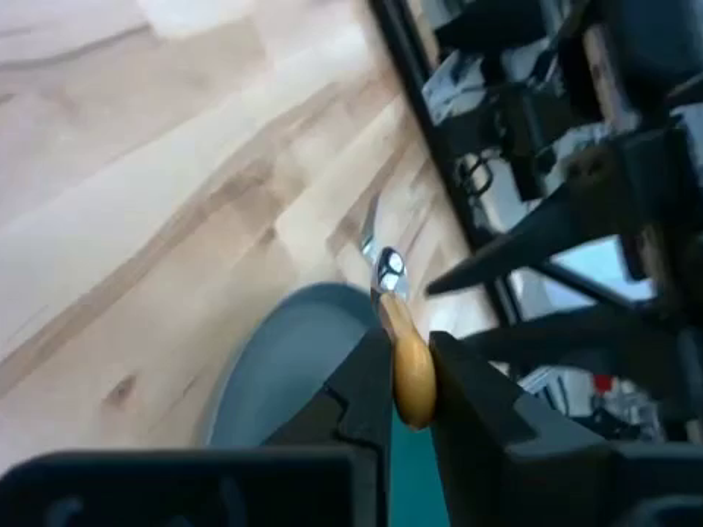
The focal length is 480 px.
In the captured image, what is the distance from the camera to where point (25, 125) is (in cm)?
22.1

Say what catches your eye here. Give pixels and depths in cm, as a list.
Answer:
- orange handle [413, 384]: 8.9 cm

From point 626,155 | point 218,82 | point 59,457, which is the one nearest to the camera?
point 59,457

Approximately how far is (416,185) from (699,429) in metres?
0.438

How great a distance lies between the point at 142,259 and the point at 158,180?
4.8 cm

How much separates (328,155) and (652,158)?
0.304 metres

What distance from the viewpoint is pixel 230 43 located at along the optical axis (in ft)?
1.128

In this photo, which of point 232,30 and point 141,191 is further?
point 232,30

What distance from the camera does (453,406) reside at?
0.079 meters

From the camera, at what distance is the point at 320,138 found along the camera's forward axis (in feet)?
1.371

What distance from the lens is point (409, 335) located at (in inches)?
3.86

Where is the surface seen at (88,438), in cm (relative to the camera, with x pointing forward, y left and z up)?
(22.0, 12.1, -8.1)

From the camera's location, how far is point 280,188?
36.3cm

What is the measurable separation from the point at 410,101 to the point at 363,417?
1.922ft

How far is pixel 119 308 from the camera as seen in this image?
0.243 m

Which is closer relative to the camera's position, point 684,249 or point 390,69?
point 684,249

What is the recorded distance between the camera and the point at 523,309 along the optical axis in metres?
0.774

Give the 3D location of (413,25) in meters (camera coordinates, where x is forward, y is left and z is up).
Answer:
(0.618, -0.082, 0.311)
